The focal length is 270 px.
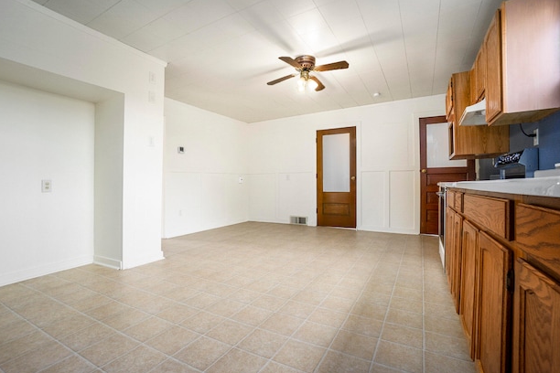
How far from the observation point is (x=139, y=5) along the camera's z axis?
2.35m

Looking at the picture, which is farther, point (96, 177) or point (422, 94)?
point (422, 94)

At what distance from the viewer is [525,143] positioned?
7.95 ft

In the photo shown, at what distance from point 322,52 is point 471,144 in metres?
2.02

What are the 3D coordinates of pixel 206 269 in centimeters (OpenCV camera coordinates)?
(-87, 97, 309)

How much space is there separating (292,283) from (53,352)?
1.83 meters

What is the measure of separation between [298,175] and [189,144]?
2549 mm

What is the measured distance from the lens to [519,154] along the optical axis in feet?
6.78

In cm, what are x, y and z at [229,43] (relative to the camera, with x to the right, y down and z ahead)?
(-58, -163, 300)

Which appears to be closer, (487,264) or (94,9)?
(487,264)

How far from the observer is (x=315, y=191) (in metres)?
6.11

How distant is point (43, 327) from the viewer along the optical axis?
6.00 ft

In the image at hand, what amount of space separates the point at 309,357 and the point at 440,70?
4089mm

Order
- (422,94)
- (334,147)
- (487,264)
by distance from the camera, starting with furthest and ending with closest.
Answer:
(334,147) > (422,94) > (487,264)

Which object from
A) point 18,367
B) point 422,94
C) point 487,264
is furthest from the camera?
point 422,94

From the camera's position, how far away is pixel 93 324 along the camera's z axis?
74.1 inches

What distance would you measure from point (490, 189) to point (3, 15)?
3.56 metres

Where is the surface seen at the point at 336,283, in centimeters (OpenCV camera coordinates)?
(56, 97, 265)

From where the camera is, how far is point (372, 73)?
12.7 ft

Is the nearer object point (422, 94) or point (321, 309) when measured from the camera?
point (321, 309)

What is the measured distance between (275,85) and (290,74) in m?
0.75

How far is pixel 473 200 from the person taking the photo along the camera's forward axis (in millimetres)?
1443

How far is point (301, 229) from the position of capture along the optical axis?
5.78 meters
